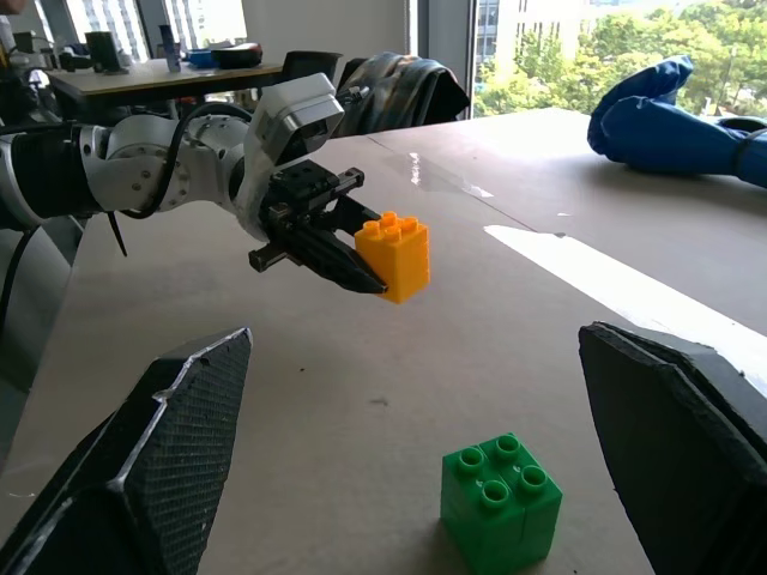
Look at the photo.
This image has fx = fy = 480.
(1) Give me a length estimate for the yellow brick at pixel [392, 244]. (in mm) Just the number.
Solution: 51
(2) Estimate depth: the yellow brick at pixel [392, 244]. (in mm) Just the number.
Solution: 263
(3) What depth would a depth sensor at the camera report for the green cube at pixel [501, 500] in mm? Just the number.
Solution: 160
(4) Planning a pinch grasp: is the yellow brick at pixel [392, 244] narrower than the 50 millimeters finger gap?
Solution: yes
